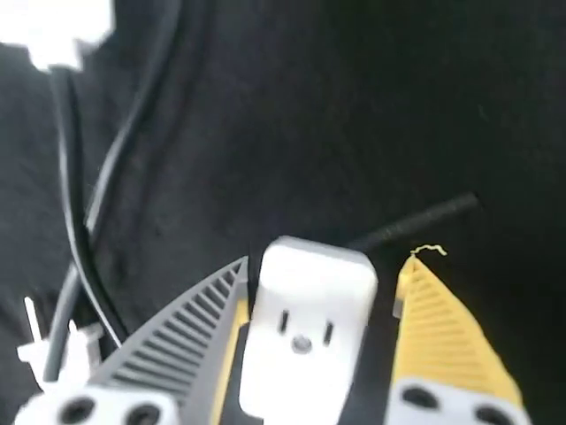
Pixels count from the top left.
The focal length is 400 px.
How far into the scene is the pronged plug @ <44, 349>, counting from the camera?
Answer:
5.6 inches
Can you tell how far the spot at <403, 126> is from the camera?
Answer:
4.8 inches
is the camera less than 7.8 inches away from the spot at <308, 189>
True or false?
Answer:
true
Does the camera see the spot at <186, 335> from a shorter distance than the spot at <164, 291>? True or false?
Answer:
true
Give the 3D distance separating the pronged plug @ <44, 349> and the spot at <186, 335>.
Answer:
3.2 inches
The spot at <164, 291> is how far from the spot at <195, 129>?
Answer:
2.2 inches
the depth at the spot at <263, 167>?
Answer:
5.1 inches
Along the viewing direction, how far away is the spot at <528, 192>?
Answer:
4.8 inches
